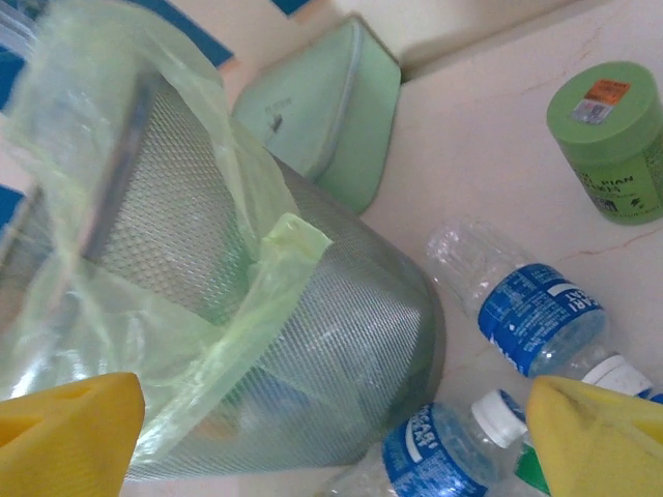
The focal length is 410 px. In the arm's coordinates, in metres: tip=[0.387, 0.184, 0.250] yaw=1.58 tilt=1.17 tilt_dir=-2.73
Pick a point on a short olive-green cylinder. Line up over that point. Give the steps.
Short olive-green cylinder: at (610, 140)
Where the gripper would land: (598, 455)
Offset right in the picture ≈ 0.070 m
Offset up in the picture ≈ 0.132 m
Picture right, in the arm's axes = (cos(yaw), sin(yaw)) = (cos(1.58), sin(1.58)) = (-0.009, 1.000)
Picture up, in the arm's axes = (-sin(yaw), cos(yaw)) = (-1.000, -0.009)
Move = offset right × picture right + offset up × picture up = 0.070 × (-0.009, 1.000) + 0.132 × (-1.000, -0.009) = (-0.133, 0.069) m
Target = tip + move = (0.387, 0.184) + (-0.133, 0.069) = (0.254, 0.253) m
Length of the move = √((-0.133)² + 0.069²) = 0.150 m
Lined up already (within 0.02 m)? 0.150 ≥ 0.02, so no
